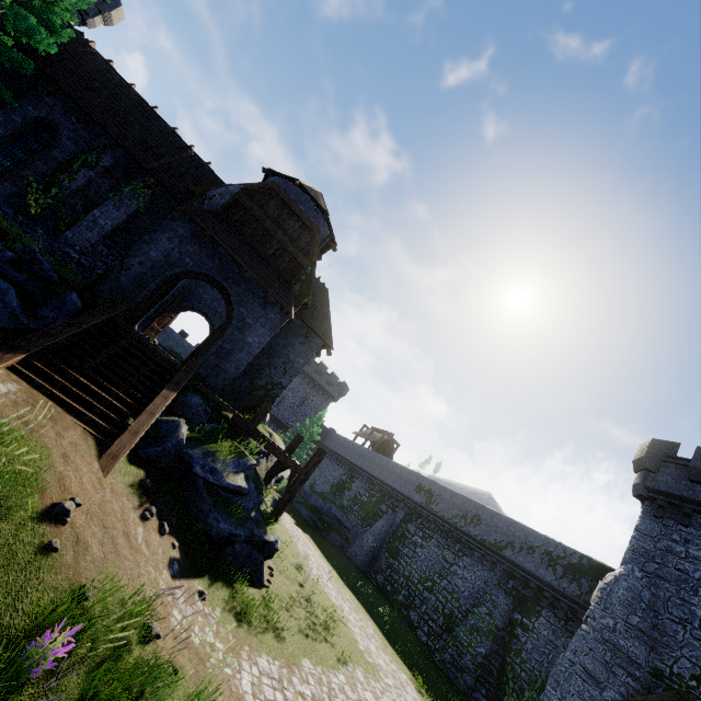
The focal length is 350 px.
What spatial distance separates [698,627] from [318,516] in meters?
27.4

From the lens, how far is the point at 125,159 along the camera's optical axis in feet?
53.7

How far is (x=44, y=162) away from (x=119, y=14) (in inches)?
951

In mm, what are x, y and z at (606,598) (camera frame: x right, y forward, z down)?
(11994, 16438, 11635)

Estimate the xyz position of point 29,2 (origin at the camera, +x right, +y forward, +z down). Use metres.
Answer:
(-11.65, 12.70, -12.60)

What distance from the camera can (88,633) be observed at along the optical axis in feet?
16.8

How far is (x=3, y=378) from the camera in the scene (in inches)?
275

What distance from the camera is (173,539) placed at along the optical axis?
8891 mm

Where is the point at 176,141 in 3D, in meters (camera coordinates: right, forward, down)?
(-9.15, 18.47, -10.99)

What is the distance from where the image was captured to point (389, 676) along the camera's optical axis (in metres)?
13.5

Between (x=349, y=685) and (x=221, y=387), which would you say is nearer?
(x=349, y=685)

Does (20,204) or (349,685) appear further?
(20,204)

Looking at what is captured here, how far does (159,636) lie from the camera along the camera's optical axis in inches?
249

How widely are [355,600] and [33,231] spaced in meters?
24.3

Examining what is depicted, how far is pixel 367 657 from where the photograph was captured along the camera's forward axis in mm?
13617

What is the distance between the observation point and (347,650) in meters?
11.9

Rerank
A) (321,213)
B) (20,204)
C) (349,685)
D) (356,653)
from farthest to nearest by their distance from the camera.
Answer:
1. (321,213)
2. (20,204)
3. (356,653)
4. (349,685)

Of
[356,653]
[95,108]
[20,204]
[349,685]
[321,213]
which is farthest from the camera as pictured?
[321,213]

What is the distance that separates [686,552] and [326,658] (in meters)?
16.8

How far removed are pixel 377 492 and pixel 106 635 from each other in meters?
36.6

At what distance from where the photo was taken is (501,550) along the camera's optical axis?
24641mm

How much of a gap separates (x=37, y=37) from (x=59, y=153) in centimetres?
400

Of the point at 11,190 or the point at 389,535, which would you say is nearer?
the point at 11,190
